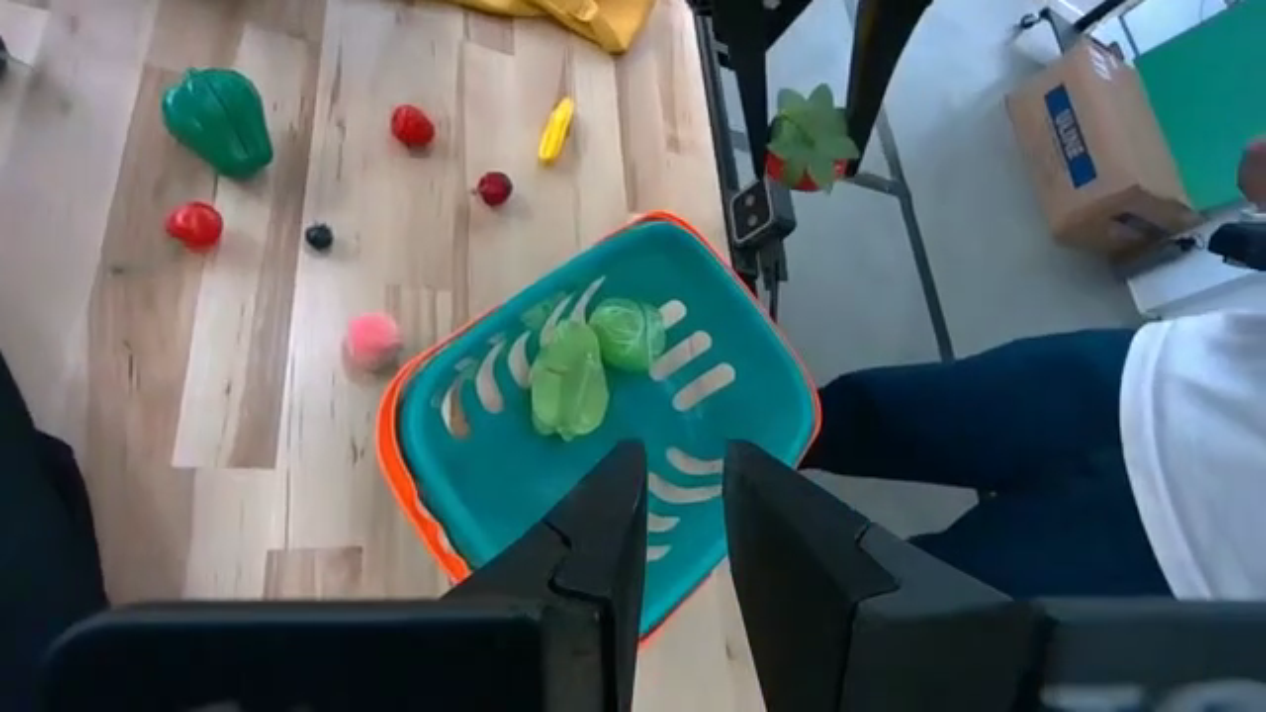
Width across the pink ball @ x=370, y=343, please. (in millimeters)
29
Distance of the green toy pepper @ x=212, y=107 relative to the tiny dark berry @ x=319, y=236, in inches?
3.2
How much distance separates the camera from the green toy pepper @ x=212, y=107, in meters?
0.330
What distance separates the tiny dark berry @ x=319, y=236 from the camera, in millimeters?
367
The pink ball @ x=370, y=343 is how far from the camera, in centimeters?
34.7
